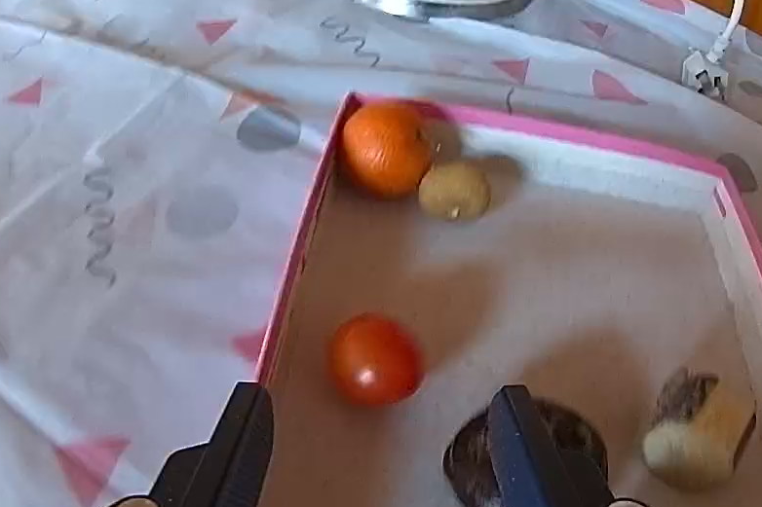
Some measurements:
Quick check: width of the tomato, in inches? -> 1.1
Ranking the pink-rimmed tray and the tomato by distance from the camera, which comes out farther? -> pink-rimmed tray
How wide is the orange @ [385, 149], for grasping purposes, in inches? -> 1.4
